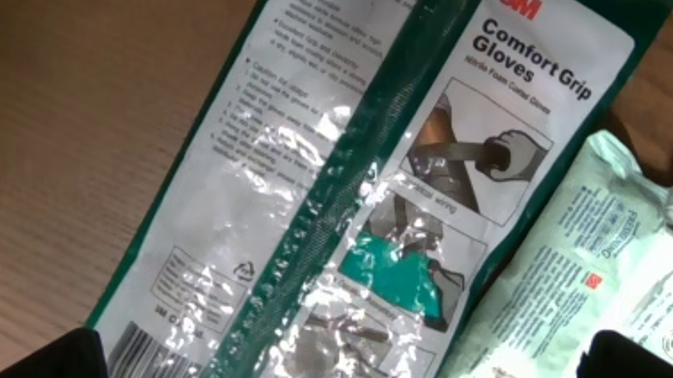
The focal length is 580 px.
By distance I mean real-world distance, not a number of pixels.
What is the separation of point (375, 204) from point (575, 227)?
7.4cm

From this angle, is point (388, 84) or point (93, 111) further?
point (93, 111)

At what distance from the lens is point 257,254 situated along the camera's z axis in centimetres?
22.9

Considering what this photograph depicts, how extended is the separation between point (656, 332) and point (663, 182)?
0.194 ft

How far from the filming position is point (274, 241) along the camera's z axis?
22.8cm

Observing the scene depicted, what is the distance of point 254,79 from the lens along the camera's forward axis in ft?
0.726

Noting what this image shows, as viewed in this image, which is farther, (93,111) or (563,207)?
(93,111)

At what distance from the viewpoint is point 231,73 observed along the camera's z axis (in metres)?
0.223

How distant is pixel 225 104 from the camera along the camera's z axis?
224 millimetres

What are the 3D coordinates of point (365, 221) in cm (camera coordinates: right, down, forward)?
(1.1, 1.2, 22.2)

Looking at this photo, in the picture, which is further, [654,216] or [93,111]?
[93,111]

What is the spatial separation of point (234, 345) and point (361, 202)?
7.8 cm

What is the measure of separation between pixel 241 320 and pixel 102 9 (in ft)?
0.449

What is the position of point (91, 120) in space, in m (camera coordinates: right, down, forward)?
(-0.101, -0.029, 0.238)

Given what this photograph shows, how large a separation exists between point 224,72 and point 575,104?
135mm

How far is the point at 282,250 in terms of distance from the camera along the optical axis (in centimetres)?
22.8

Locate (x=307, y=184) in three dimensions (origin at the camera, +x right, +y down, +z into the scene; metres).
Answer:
(-0.011, -0.002, 0.223)

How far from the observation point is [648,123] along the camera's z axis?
0.749ft

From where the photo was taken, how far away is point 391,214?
0.724 feet

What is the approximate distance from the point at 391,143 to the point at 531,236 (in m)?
0.065

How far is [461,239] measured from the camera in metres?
0.221
